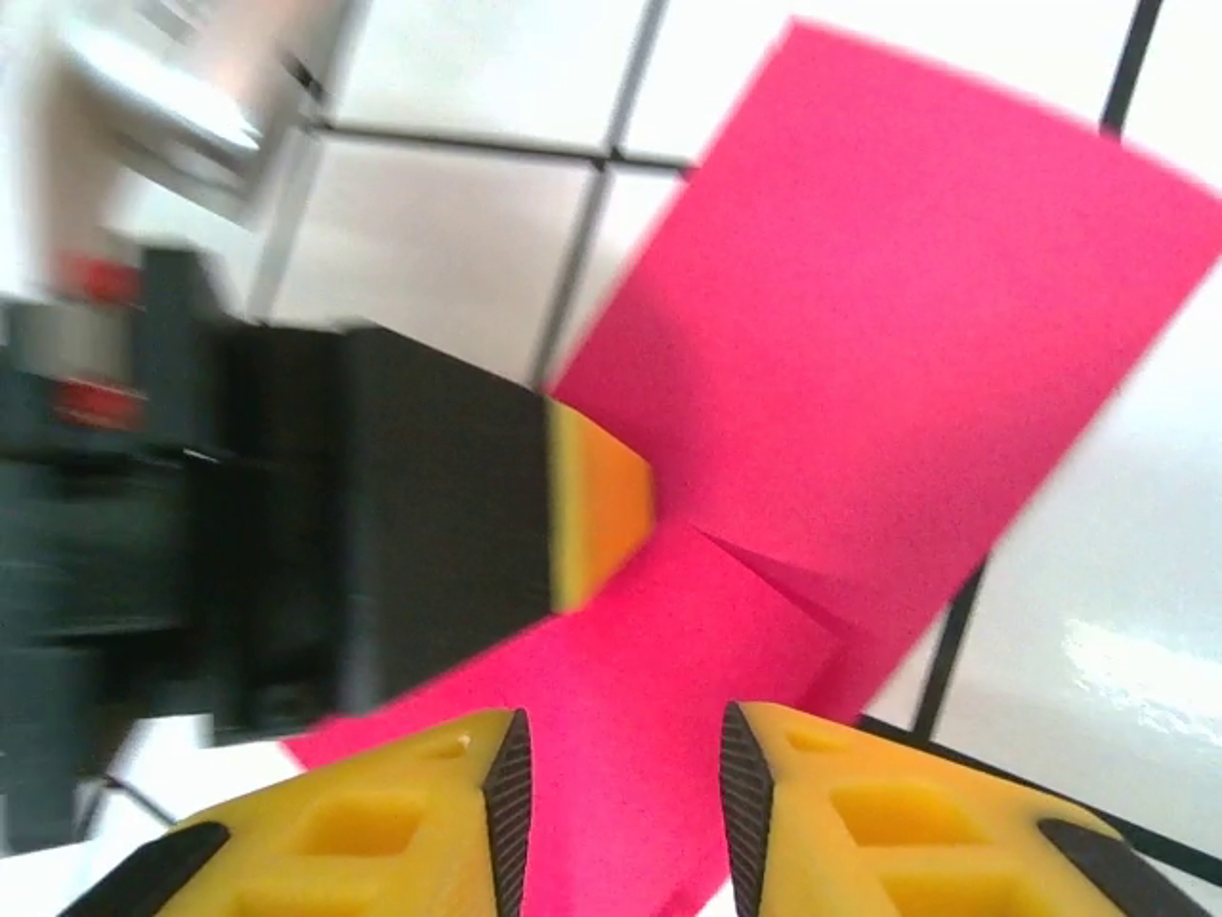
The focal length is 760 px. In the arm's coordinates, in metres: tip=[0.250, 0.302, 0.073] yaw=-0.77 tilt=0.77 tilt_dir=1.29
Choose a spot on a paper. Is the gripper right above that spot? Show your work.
Paper: pixel (898, 344)
Going straight down, the gripper lands at: (755, 697)
Gap right in the picture: about 0.032 m
Gap up in the picture: about 0.066 m
Picture right, in the arm's axes = (cos(yaw), sin(yaw)) = (cos(-0.77), sin(-0.77)) = (0.718, -0.696)
Picture up, in the arm's axes = (-sin(yaw), cos(yaw)) = (0.696, 0.718)
Move = gap right * picture right + gap up * picture up = 0.032 * (0.718, -0.696) + 0.066 * (0.696, 0.718) = (0.069, 0.025) m
Target = tip + move = (0.250, 0.302) + (0.069, 0.025) = (0.319, 0.327) m
Length of the move = sqrt(0.069^2 + 0.025^2) = 0.073 m
Lined up (within 0.02 m)? 0.073 >= 0.02, so no
